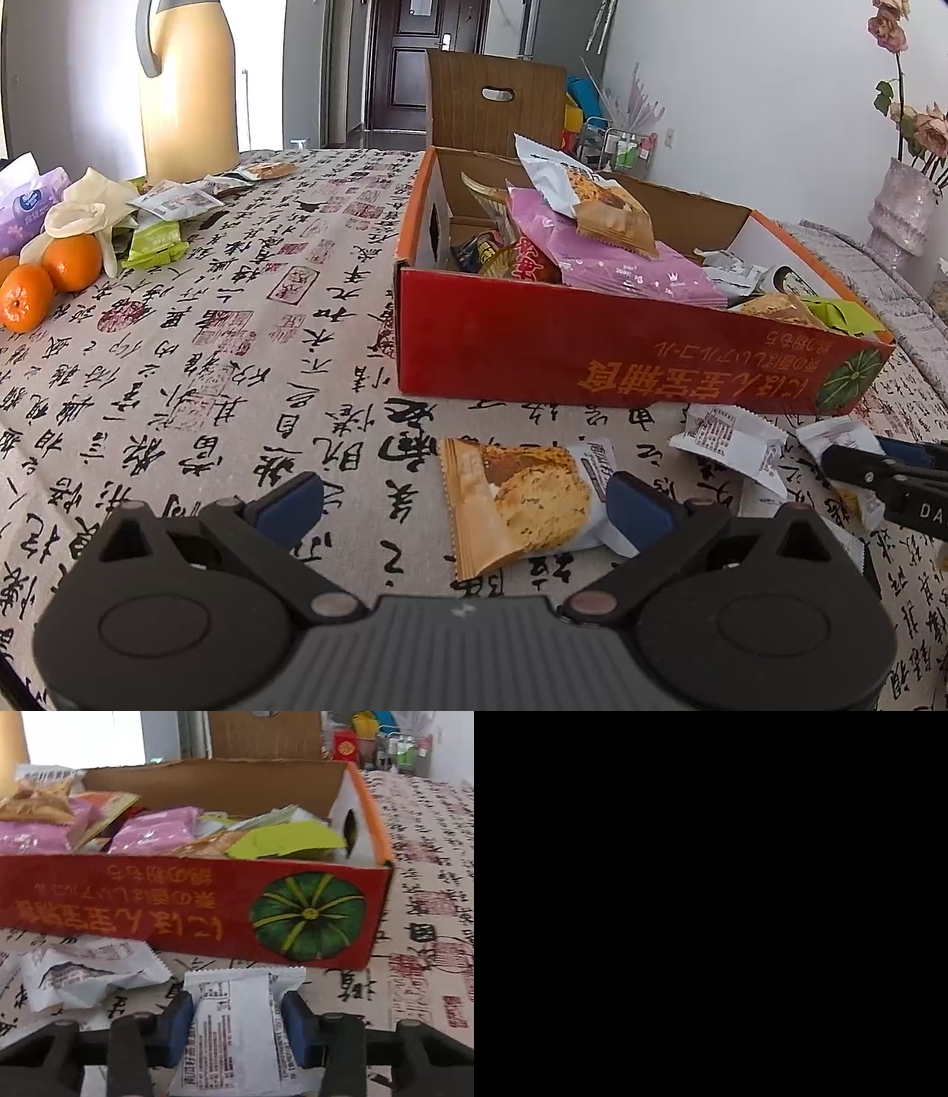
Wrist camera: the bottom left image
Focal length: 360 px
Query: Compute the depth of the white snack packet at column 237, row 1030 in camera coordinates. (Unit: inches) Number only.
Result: 4.7
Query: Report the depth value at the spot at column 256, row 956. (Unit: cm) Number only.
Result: 20.6
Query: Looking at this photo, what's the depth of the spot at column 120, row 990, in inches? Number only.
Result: 7.6
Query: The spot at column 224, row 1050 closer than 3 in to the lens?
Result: No.
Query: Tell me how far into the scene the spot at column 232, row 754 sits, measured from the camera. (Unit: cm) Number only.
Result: 110.1
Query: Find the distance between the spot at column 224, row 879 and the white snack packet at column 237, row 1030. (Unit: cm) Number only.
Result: 7.9
